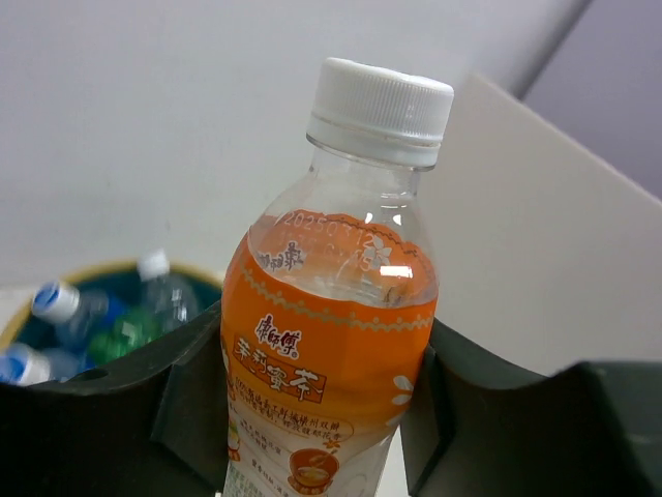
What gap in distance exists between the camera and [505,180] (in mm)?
717

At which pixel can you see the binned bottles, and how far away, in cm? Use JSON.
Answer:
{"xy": [56, 302], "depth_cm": 35.9}

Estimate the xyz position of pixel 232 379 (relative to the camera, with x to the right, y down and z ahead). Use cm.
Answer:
(-2.5, 3.0, 9.8)

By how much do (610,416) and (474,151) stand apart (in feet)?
2.617

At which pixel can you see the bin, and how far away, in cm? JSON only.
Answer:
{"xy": [31, 338], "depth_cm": 35.8}

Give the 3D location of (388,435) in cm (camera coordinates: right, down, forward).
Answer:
(1.4, 4.6, 10.1)

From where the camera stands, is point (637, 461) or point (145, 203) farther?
point (145, 203)

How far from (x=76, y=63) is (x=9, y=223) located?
0.254 m

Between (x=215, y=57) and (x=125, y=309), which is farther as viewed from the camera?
(x=215, y=57)

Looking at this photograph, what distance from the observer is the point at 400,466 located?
0.704 meters

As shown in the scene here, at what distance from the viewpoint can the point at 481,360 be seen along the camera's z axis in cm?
8.2

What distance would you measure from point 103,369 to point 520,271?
0.729m

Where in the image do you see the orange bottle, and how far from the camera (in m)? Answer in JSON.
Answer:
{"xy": [331, 342], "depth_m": 0.082}

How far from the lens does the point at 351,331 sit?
0.082m

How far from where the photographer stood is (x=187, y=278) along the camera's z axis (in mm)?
461

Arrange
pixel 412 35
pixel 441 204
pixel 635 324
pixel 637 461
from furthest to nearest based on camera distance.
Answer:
pixel 441 204 → pixel 412 35 → pixel 635 324 → pixel 637 461

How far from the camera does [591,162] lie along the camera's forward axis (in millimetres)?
611

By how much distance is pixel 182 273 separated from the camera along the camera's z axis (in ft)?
1.503

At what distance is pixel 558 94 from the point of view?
0.823m

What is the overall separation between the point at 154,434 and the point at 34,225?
0.655 metres
